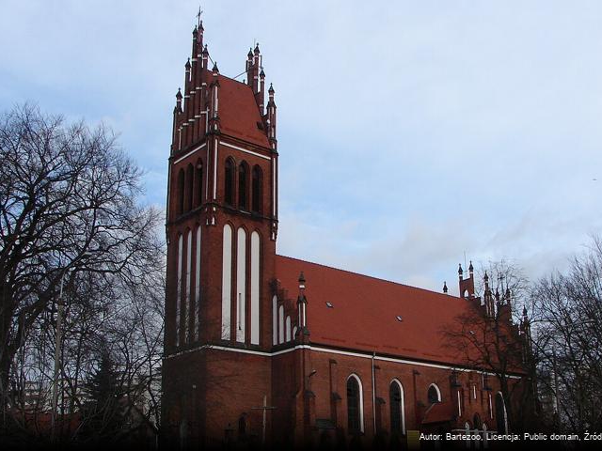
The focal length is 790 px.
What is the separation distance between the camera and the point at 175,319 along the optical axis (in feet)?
140

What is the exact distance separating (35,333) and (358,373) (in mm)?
24279

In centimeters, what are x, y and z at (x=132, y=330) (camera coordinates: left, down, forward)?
(575, 358, 2708)

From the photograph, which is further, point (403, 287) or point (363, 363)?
point (403, 287)

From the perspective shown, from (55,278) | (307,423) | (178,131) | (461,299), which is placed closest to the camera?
(55,278)

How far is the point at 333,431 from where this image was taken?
1735 inches

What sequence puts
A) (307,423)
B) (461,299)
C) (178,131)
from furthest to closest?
(461,299)
(178,131)
(307,423)

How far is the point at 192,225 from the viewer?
4771 cm

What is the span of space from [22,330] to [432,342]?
1387 inches

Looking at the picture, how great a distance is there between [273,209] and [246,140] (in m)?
4.64

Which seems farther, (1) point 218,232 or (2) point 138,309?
(1) point 218,232

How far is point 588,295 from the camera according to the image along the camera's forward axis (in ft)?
134

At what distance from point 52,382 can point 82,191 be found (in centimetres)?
886

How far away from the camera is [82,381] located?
25604 millimetres

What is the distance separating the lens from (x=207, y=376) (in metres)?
42.6

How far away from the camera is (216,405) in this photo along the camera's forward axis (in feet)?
139

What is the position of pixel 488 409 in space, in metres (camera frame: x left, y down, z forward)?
(-12.56, 12.31, 52.37)

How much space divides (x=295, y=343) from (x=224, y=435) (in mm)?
6509

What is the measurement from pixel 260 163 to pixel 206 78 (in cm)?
673

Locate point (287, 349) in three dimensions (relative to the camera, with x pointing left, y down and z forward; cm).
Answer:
(78, 716, 4533)

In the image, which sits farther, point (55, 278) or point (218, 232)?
point (218, 232)

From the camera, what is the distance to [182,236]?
48.4m

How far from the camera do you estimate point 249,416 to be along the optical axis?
4399cm
